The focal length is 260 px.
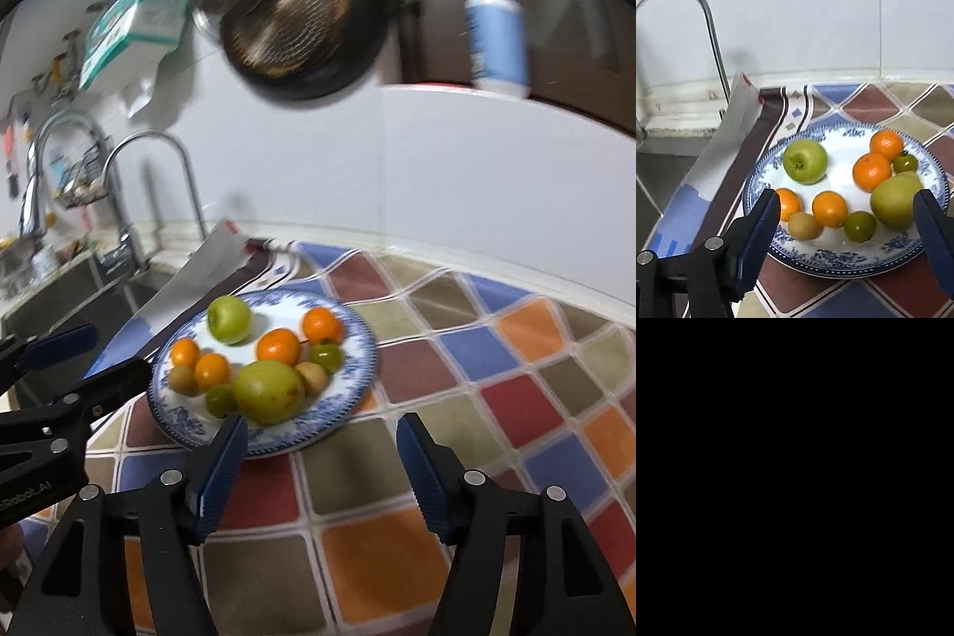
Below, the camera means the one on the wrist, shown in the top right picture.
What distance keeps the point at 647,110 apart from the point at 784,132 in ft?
1.209

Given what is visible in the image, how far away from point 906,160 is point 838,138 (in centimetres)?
10.5

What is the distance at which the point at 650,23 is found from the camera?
0.399 metres

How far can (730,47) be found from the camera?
15.84 inches

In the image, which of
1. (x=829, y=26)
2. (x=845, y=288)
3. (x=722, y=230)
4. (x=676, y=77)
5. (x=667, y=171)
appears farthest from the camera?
(x=676, y=77)

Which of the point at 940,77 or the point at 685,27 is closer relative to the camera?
the point at 940,77

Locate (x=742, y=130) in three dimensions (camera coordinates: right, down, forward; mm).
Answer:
(-79, -41, 375)

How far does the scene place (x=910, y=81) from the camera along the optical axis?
0.354 meters

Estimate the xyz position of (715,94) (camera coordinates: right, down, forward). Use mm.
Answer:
(-153, -116, 455)

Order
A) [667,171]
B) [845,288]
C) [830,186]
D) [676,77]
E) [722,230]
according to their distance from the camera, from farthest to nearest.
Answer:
[676,77], [667,171], [830,186], [722,230], [845,288]

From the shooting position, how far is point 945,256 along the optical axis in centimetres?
7.0

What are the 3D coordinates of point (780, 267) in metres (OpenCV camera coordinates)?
(-0.016, 0.098, 0.217)

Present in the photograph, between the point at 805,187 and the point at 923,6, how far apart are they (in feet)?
0.998

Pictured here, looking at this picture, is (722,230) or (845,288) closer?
(845,288)

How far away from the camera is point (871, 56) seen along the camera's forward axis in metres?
0.363

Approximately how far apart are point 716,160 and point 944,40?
0.379 metres

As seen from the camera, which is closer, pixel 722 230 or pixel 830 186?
pixel 722 230

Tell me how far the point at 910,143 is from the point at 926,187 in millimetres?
73

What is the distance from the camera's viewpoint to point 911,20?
0.307m

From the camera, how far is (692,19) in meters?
0.381

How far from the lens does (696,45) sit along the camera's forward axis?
1.354 feet

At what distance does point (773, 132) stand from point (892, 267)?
0.259 meters

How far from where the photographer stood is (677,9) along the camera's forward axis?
0.372 m
